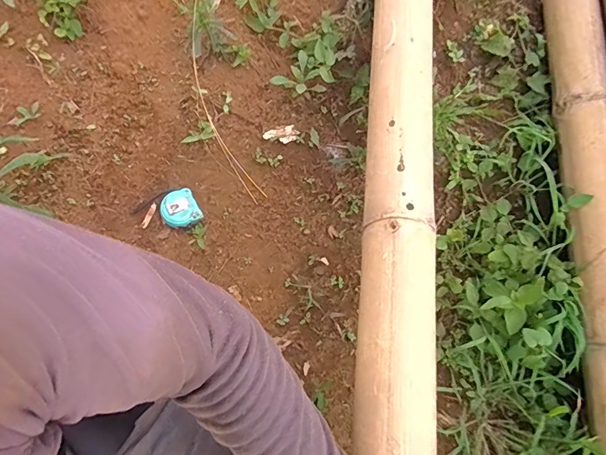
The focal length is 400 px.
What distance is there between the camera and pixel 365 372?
43.0 cm

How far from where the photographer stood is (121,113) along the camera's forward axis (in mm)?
664

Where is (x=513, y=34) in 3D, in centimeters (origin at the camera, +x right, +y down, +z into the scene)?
(39.0, -36.0, 77.7)

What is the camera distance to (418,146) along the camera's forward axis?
513 millimetres

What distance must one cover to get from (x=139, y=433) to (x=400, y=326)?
0.972 feet

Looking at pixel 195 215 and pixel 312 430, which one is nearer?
pixel 312 430

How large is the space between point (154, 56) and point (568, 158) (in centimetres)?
70.6

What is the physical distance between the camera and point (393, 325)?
1.420 feet

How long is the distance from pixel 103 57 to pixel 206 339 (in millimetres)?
594

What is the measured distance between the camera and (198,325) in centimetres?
27.2

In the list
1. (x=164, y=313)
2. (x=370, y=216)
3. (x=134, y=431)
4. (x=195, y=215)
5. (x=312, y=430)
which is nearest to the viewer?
(x=164, y=313)

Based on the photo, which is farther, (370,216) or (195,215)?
(195,215)

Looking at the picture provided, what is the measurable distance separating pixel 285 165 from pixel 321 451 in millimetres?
461

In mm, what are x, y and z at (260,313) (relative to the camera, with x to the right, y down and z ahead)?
(-66, 133, 613)

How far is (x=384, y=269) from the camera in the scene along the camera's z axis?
459 millimetres

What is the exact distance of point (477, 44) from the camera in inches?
30.35

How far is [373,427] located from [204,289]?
0.24 metres

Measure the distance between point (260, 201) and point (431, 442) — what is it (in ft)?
1.36

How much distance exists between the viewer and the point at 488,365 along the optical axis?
0.62 metres

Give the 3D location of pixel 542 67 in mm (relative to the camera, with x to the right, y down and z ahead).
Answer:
(429, -288, 754)

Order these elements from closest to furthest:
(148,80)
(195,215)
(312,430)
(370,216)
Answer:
(312,430)
(370,216)
(195,215)
(148,80)

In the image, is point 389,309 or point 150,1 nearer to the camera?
point 389,309

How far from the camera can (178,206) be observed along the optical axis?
60.7 cm
